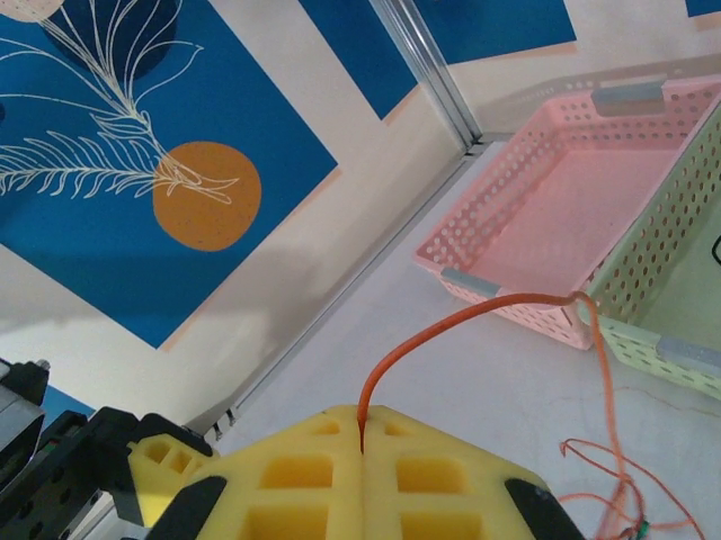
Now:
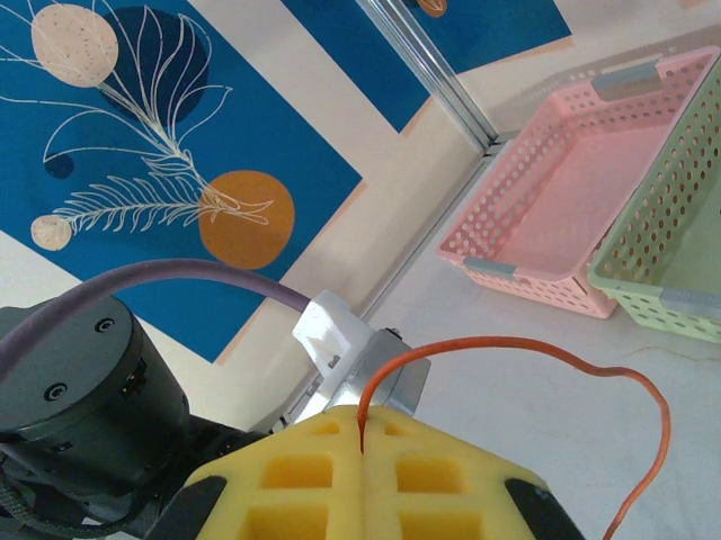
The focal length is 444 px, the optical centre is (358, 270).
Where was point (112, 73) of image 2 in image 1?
[59, 10]
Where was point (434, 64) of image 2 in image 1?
[425, 49]
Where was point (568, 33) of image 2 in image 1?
[572, 38]
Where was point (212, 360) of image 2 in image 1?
[156, 346]
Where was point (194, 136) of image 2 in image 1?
[154, 97]
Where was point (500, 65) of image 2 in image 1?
[496, 62]
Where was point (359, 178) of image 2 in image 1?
[335, 164]
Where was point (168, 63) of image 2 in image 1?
[130, 8]
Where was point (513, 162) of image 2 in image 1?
[501, 168]
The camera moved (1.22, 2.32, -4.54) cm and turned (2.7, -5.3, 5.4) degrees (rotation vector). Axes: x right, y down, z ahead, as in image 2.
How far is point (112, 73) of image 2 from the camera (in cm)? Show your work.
In image 1: (59, 10)
Lens distortion: small
With the camera's turn undone = (59, 10) rotated by (-2.7, 5.3, -5.4) degrees = (102, 76)
Parallax in x = 102 - 112 = -10 px
Pixels from centre = 102 - 358 = -256 px
Depth = (focal length × move right - pixels from centre × move ahead) / parallax = (444 × 1.22 - (-256) × (-4.54)) / (-10) = (541.68 - 1162.24) / (-10) = -620.56 / (-10) = 62.1 cm
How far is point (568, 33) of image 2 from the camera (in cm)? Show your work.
In image 1: (572, 38)
Lens distortion: small
With the camera's turn undone = (572, 38) rotated by (-2.7, 5.3, -5.4) degrees = (596, 32)
Parallax in x = 596 - 568 = 28 px
Pixels from centre = 596 - 358 = 238 px
Depth = (focal length × move right - pixels from centre × move ahead) / parallax = (444 × 1.22 - 238 × (-4.54)) / 28 = (541.68 - (-1080.52)) / 28 = 1622.2 / 28 = 57.9 cm
